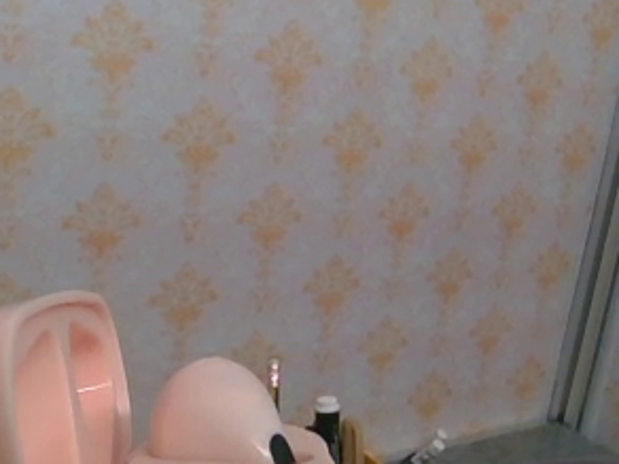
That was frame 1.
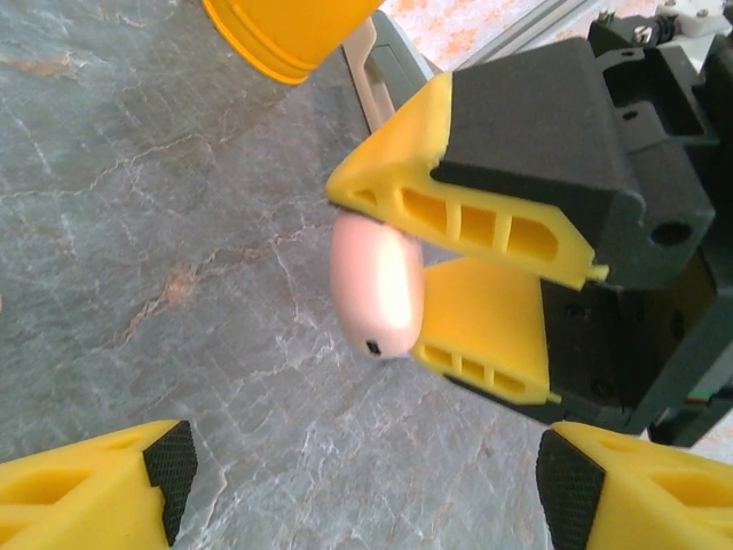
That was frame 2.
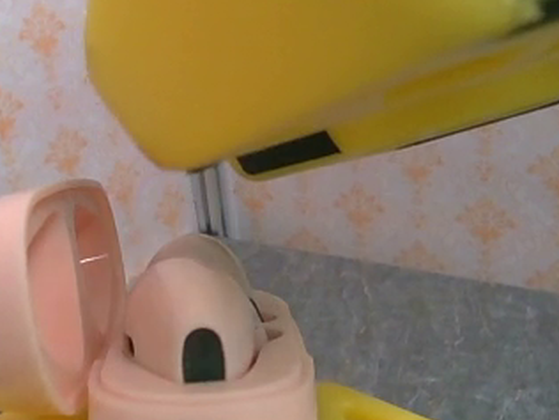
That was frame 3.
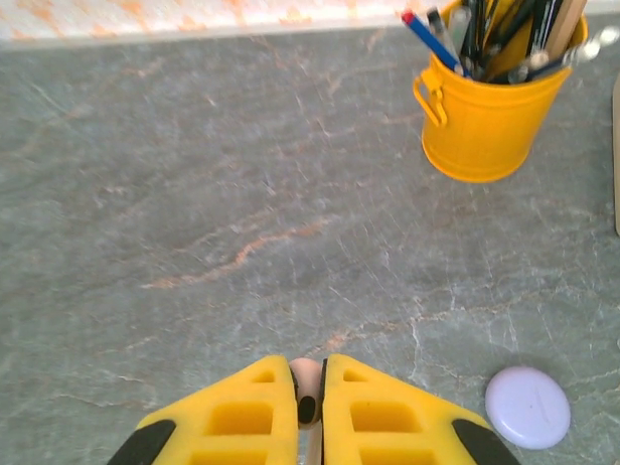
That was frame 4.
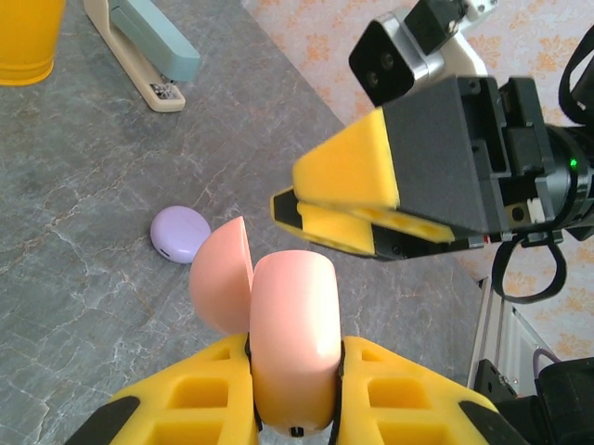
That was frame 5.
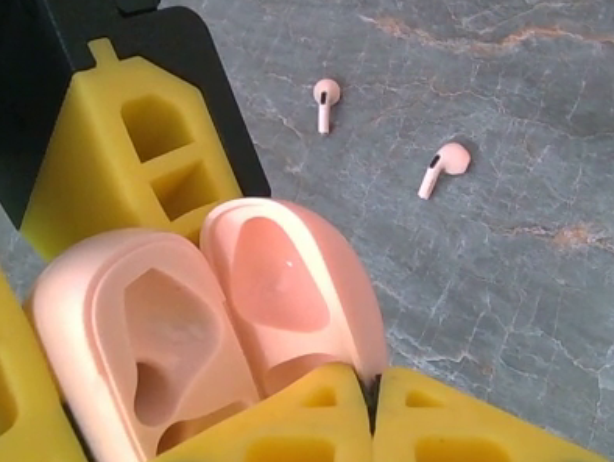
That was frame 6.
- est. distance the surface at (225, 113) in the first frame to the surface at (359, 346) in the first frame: 26.0 cm
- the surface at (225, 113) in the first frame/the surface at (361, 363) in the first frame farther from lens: the surface at (361, 363) in the first frame
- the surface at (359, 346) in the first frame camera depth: 76.0 cm
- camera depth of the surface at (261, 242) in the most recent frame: 9.1 cm
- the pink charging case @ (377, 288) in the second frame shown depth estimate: 10.7 cm
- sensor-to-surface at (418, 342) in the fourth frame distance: 29.6 cm
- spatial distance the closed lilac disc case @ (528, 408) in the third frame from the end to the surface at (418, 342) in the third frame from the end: 8.0 cm
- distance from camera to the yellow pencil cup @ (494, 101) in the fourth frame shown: 24.6 cm
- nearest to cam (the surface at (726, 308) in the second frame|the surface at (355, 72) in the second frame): the surface at (726, 308) in the second frame
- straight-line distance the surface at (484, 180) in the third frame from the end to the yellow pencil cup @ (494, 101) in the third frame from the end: 10.2 cm
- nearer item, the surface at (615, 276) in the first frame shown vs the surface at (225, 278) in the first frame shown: the surface at (225, 278) in the first frame shown
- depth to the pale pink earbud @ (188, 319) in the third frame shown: 5.9 cm
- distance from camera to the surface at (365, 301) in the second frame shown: 10.8 cm
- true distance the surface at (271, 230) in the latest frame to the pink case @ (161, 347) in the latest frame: 2.1 cm
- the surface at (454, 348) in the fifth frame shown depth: 47.2 cm
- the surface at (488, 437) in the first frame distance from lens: 84.1 cm
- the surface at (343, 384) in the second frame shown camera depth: 22.9 cm
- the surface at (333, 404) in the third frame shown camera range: 8.0 cm
